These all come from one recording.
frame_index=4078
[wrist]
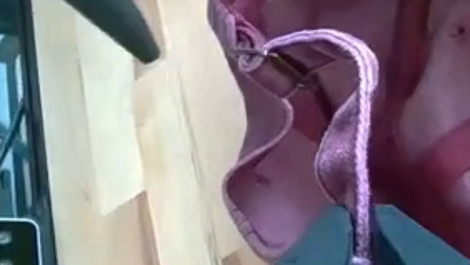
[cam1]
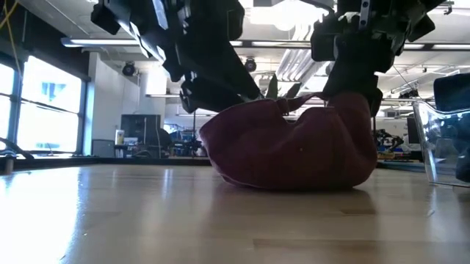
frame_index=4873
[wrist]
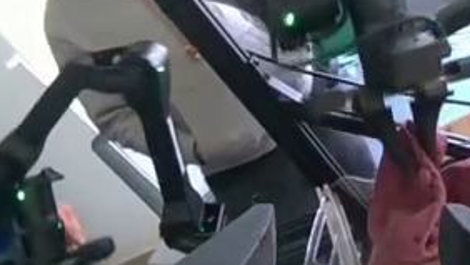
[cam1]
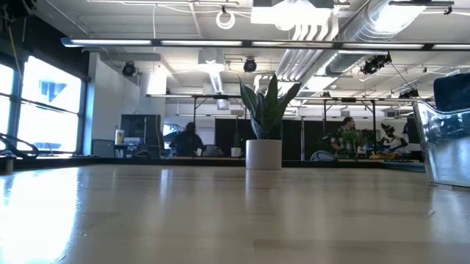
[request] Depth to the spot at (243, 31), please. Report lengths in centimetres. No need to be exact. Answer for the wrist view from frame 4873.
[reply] It's about 65 cm away.
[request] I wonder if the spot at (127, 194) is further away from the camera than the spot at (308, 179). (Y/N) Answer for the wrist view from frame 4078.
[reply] Y.
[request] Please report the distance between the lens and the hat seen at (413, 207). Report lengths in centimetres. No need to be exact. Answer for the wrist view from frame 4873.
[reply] About 55 cm.
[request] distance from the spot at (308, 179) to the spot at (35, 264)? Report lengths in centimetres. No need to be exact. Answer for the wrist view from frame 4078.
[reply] I'd say 25 cm.
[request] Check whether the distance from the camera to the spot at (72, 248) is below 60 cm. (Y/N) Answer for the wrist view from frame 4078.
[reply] Y.
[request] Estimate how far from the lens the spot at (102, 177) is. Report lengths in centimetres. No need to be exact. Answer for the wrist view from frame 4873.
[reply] Depth: 308 cm.
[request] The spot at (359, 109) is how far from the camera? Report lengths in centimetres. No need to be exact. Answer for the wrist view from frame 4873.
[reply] That's 49 cm.
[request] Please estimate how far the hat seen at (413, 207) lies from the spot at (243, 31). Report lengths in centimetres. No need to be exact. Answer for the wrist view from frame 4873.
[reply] Around 29 cm.
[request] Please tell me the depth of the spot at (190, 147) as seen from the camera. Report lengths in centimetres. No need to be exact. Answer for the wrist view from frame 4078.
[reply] About 30 cm.
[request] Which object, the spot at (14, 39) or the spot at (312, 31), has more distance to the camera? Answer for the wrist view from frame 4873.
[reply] I'd go with the spot at (14, 39).
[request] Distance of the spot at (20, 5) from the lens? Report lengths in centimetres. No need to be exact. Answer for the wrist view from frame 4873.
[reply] It's about 264 cm away.
